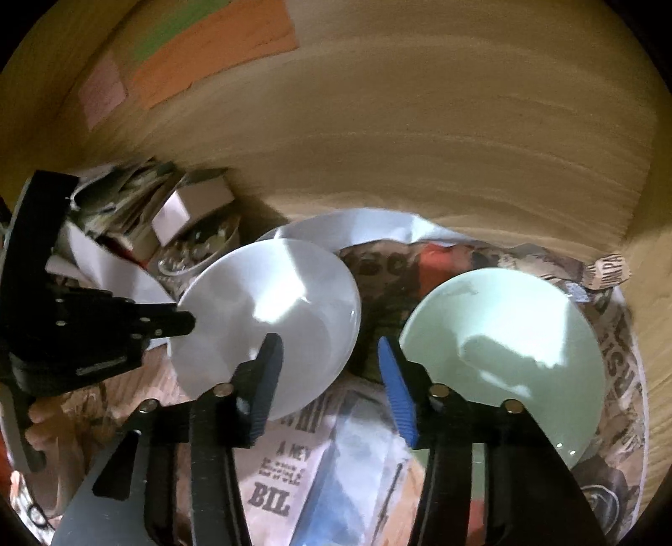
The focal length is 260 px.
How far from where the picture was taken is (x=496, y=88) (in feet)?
0.373

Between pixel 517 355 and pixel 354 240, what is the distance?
0.180 meters

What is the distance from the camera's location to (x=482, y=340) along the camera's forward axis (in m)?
0.161

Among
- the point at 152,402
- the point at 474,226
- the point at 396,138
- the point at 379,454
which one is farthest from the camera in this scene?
the point at 474,226

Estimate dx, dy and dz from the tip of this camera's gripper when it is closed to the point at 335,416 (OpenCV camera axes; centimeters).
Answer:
(0.4, 5.8, 3.0)

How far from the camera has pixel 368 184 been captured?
0.218m

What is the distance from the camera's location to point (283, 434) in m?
0.155

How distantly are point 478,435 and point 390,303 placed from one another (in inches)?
6.09

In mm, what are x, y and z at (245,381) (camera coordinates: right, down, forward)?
(-28, 34, 79)

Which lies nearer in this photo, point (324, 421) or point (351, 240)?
point (324, 421)

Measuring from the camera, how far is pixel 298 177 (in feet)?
0.774

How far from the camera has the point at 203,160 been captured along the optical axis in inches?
9.82

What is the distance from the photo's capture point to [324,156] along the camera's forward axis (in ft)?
0.690

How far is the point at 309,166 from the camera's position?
0.223m

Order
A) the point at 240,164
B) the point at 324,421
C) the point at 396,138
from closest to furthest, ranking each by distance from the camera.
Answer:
the point at 324,421
the point at 396,138
the point at 240,164

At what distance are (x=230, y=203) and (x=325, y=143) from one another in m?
0.127

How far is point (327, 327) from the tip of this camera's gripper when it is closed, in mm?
64

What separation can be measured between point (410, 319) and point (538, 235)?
168 mm

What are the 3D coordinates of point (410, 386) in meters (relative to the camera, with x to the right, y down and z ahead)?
(0.028, 0.037, 0.080)

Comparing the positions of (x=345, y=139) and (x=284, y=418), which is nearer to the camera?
(x=284, y=418)

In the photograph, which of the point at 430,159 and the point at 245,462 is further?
the point at 430,159

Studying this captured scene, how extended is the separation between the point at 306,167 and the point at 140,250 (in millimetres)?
208

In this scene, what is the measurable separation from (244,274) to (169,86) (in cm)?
22.5

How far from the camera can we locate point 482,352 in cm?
15.8

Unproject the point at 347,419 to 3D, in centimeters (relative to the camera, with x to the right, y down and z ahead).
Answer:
(1.3, 9.5, 15.6)

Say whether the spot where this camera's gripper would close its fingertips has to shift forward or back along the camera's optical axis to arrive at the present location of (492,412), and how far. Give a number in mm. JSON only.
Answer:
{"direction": "back", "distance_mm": 64}

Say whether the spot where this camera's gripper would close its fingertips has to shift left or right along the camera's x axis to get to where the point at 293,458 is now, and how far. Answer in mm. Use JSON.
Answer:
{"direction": "left", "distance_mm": 24}
